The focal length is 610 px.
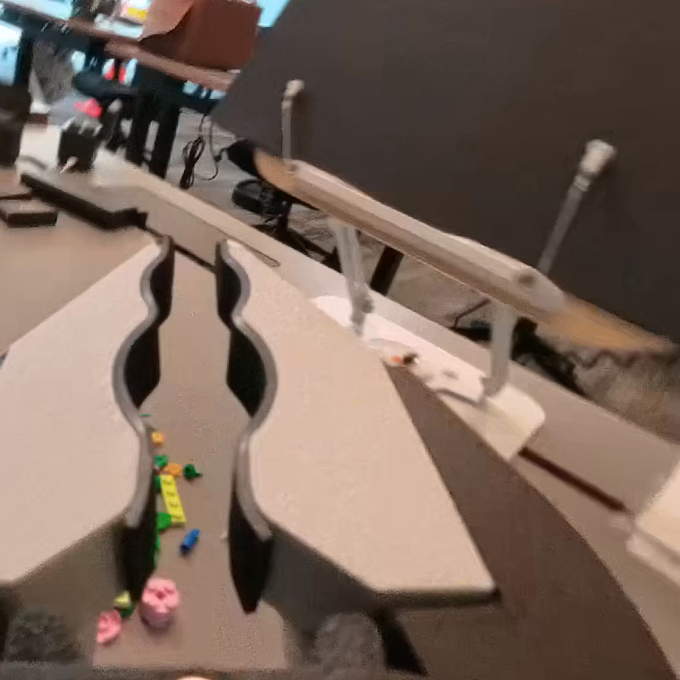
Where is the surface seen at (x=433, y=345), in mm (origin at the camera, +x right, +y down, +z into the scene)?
(77, 3, 614)

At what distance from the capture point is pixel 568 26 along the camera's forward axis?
1.368ft

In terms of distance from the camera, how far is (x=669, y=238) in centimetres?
36.5

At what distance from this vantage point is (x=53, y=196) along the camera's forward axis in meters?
0.60

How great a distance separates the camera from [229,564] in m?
0.29

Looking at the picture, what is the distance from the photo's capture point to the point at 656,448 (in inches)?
23.52

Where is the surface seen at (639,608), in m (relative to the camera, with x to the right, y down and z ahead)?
(0.153, 0.144, 0.393)

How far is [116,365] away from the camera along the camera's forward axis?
0.09 meters

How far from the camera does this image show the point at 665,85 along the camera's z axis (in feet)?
1.26

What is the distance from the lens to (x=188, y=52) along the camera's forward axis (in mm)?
2251

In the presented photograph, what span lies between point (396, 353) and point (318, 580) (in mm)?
486

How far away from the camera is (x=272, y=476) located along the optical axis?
77 millimetres

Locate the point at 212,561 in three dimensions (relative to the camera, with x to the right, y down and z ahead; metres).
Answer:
(-0.064, 0.105, 0.289)
